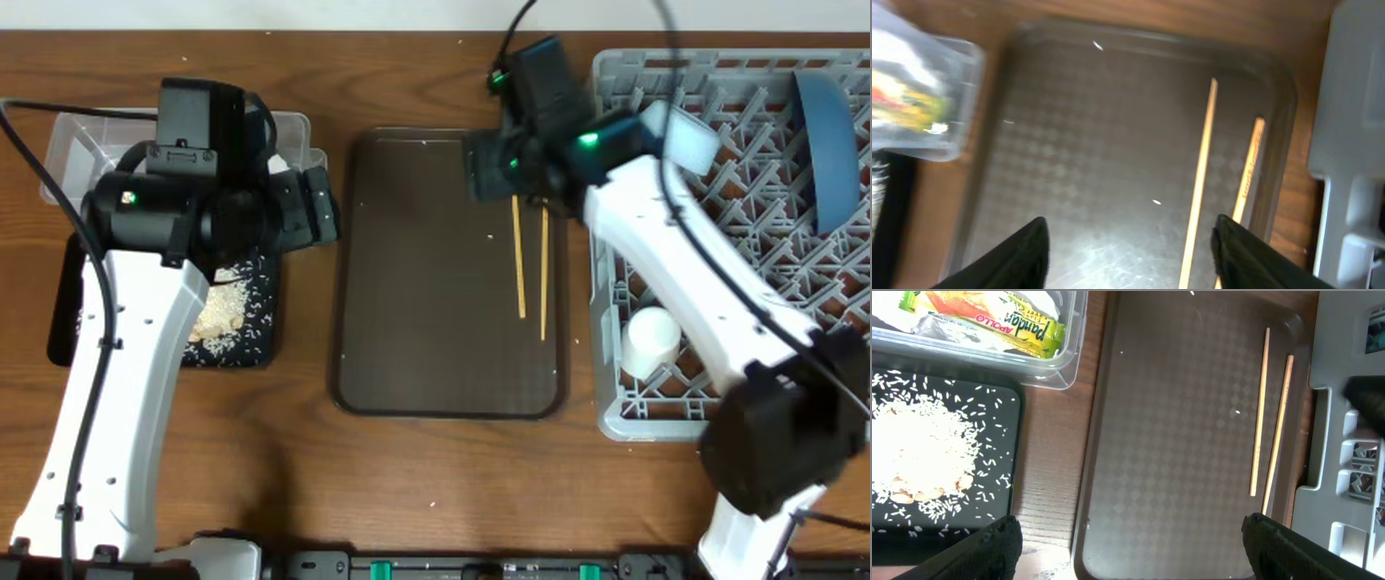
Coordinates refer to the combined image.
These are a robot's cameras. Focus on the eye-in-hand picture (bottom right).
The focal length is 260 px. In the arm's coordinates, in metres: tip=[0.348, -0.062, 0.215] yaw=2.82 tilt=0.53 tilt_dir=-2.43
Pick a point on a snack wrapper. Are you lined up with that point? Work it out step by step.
Snack wrapper: at (993, 316)
Where the gripper would land: (1075, 461)
Gap right in the image ≈ -0.085 m
Gap up in the image ≈ 0.148 m
Image right, in the arm's axes = (cos(yaw), sin(yaw)) = (cos(2.82), sin(2.82)) = (-0.949, 0.316)
Image up, in the arm's axes = (-sin(yaw), cos(yaw)) = (-0.316, -0.949)
Move = gap right × image right + gap up × image up = -0.085 × (-0.949, 0.316) + 0.148 × (-0.316, -0.949) = (0.034, -0.167) m
Goal = tip + move = (0.348, -0.062) + (0.034, -0.167) = (0.382, -0.229) m
Length of the move = √(0.034² + (-0.167)²) = 0.170 m
Lined up (within 0.02 m)? 0.170 ≥ 0.02, so no
